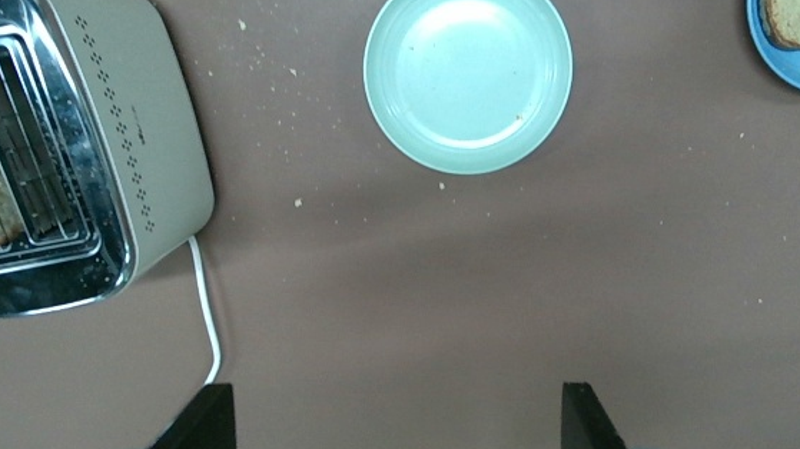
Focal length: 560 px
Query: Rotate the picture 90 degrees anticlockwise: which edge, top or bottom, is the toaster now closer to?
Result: bottom
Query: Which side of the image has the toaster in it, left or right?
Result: left
